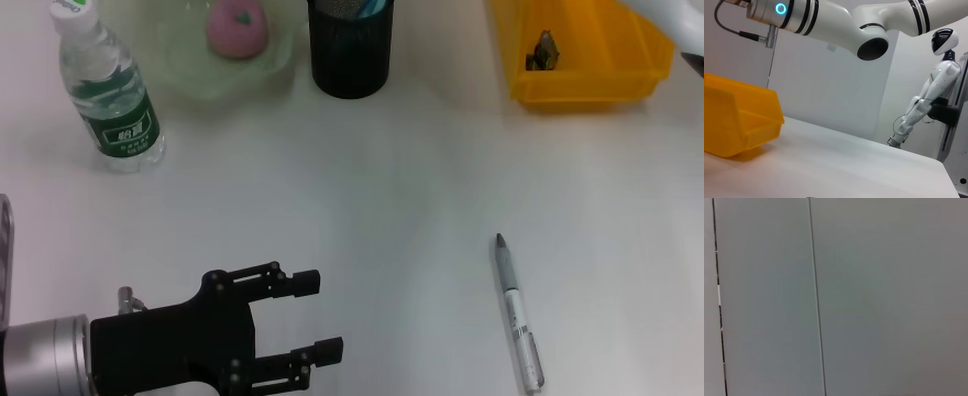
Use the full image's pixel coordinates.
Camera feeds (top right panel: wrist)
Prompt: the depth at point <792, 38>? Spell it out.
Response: Eight hundred forty-five millimetres

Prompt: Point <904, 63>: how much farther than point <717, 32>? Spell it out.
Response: One thousand six hundred ten millimetres

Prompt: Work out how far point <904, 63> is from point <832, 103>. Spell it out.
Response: One thousand six hundred sixty-five millimetres

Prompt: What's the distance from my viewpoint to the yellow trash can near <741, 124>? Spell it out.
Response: Four hundred fourteen millimetres

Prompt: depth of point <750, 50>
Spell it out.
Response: Seven hundred thirty-seven millimetres

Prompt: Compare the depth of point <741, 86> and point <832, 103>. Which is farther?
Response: Point <832, 103>

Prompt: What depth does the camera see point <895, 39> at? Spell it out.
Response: Seven hundred eighty-three millimetres

